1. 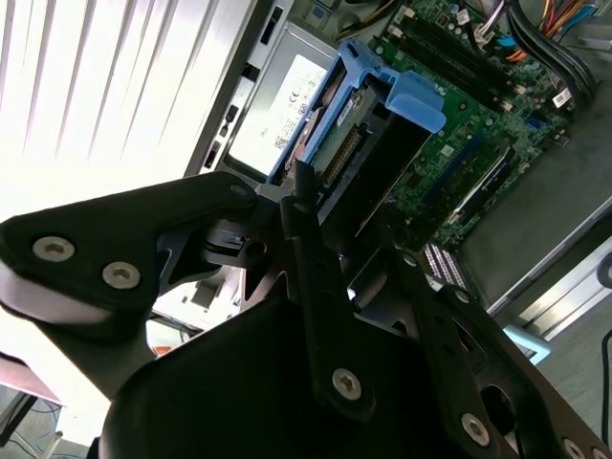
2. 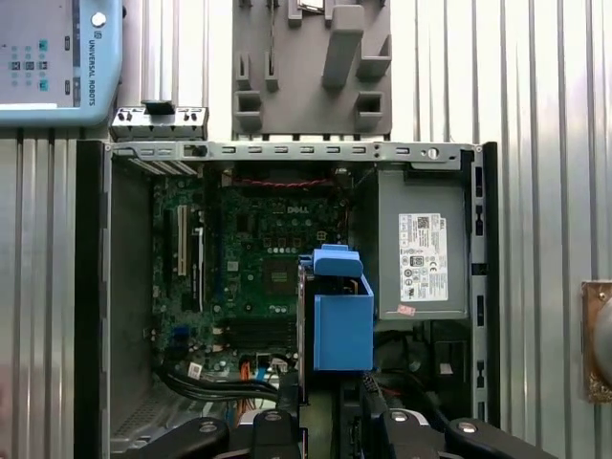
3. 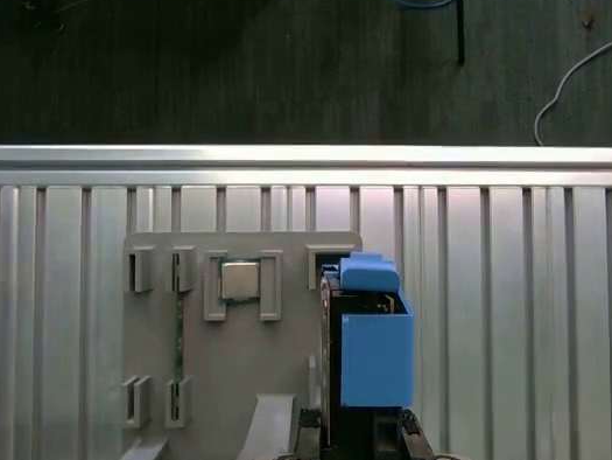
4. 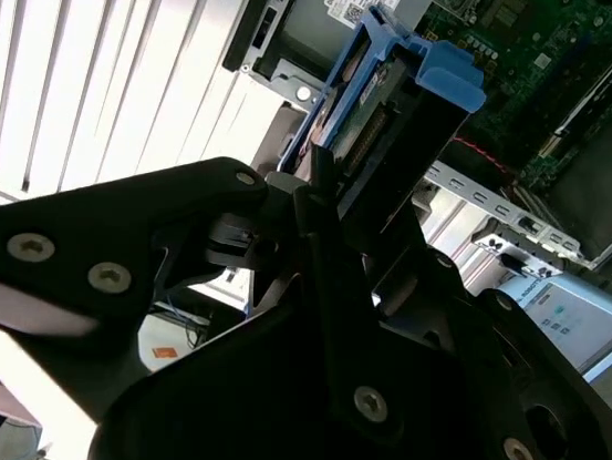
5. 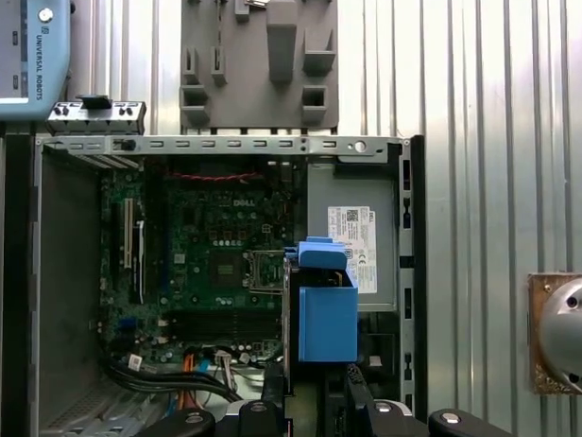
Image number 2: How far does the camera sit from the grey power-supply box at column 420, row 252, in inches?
13.2 inches

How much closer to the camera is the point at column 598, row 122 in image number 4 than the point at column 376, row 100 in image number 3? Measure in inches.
31.9 inches

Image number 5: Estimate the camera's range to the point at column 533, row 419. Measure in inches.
19.2 inches

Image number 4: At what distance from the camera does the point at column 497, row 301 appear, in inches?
4.5 inches

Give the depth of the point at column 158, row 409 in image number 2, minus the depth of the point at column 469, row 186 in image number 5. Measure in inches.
-3.8 inches

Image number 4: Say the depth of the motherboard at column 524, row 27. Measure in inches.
15.7 inches

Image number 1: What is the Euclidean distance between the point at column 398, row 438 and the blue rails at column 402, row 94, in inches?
3.7 inches

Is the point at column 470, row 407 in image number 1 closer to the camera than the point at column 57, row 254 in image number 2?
yes

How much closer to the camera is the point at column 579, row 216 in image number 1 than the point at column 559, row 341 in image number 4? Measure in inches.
9.4 inches

